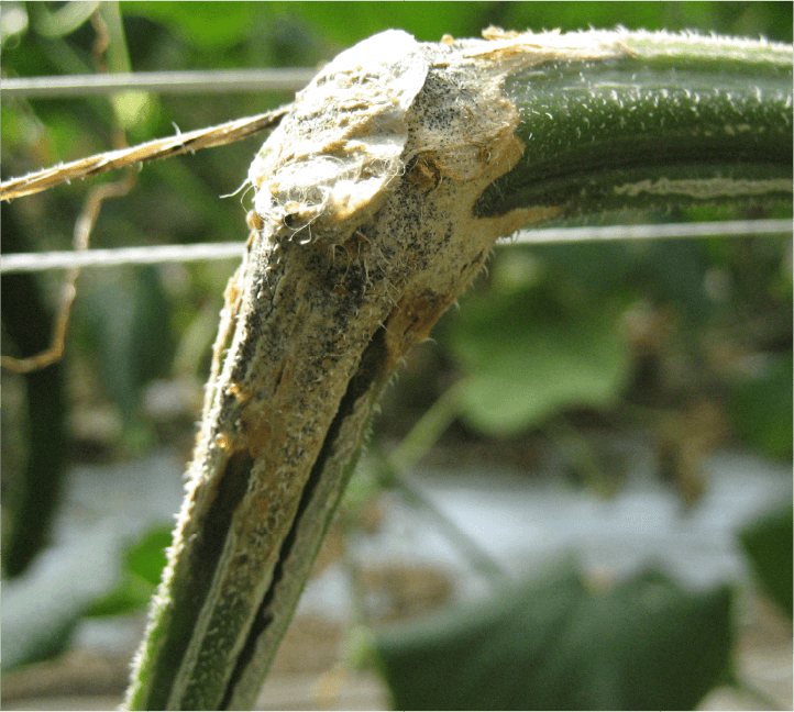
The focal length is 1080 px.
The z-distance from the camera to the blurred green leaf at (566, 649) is 36.2cm.
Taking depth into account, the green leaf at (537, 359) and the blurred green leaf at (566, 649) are 16.1cm apart.
